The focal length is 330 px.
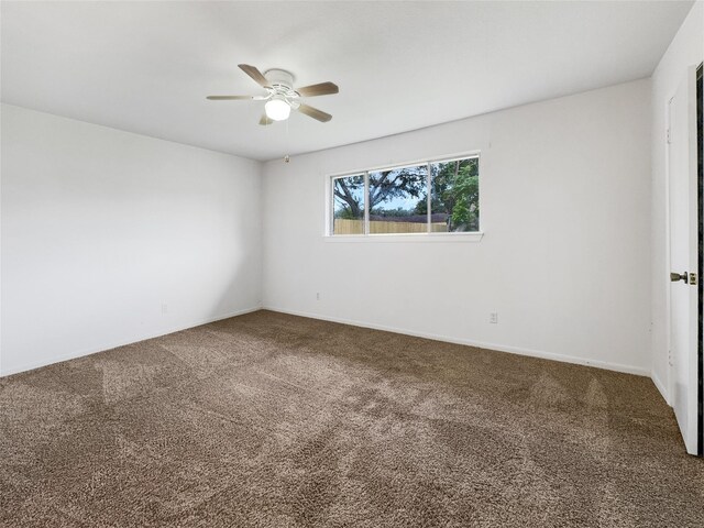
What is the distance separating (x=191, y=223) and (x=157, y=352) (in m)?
1.82

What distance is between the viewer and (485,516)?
4.61 feet

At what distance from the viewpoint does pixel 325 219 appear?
4867mm

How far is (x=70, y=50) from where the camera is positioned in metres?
2.20

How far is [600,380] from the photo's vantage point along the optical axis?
107 inches

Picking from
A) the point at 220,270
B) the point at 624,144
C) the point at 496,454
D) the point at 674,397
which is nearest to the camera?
the point at 496,454

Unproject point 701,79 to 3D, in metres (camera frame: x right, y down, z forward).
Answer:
(1.93, -1.02, 1.82)

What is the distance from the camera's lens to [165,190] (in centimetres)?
425

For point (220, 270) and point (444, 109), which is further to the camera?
point (220, 270)

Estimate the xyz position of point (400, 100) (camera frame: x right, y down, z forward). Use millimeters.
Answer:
(454, -1516, 3053)

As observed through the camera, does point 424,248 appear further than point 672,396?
Yes

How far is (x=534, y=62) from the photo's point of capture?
2.42 meters

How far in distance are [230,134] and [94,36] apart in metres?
1.99

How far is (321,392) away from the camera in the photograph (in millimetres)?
2588

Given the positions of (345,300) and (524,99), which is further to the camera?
(345,300)

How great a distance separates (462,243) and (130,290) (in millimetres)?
3932

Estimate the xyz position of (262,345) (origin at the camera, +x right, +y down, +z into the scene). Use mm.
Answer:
(-1014, 926, 3719)

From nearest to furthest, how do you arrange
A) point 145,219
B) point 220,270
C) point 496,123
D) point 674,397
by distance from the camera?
point 674,397
point 496,123
point 145,219
point 220,270

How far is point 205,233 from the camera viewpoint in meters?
4.73

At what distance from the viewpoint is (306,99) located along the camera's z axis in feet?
9.94

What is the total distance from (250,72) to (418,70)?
127 cm

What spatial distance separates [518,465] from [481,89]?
281 centimetres

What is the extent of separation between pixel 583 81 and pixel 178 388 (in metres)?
4.19
